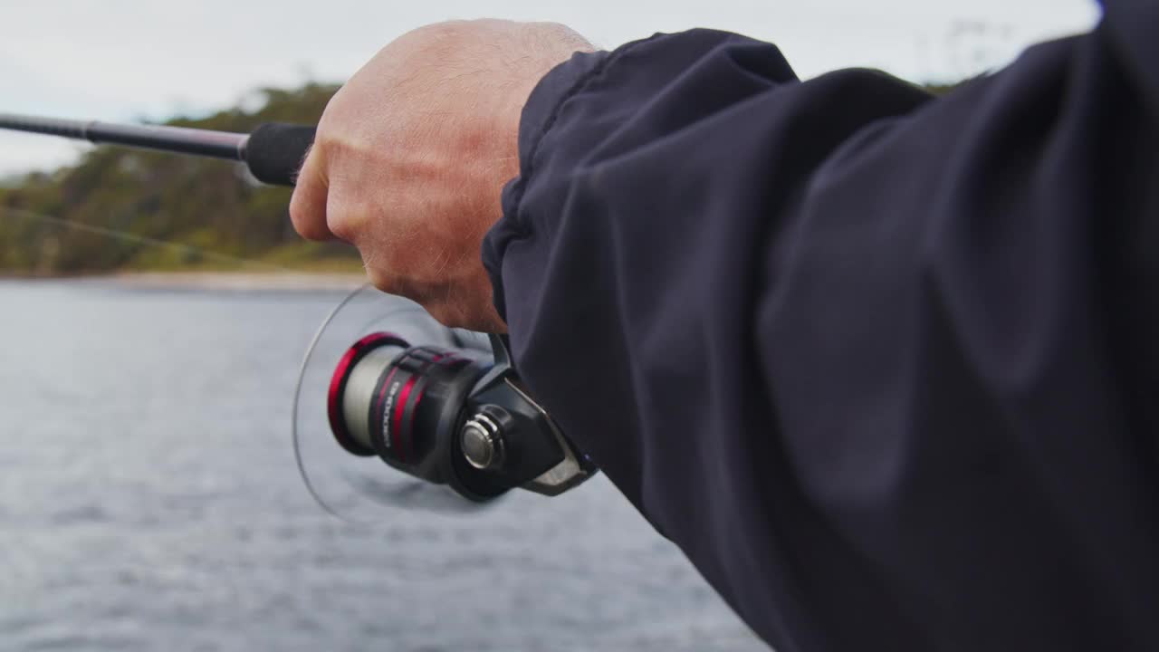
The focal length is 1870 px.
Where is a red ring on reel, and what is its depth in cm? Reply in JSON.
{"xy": [342, 387], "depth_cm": 74.0}
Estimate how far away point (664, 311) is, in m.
0.44
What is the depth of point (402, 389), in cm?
70.7
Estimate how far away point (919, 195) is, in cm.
40.2
